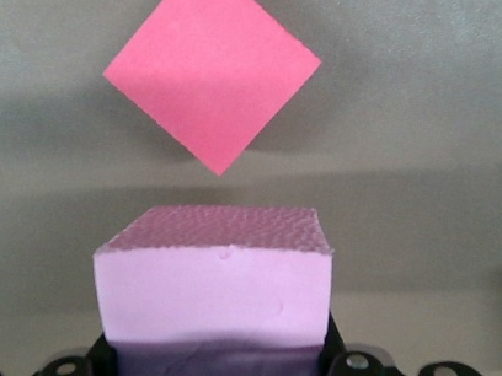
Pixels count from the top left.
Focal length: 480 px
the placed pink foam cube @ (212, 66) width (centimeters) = 5.8
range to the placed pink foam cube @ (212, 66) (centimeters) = 17.6
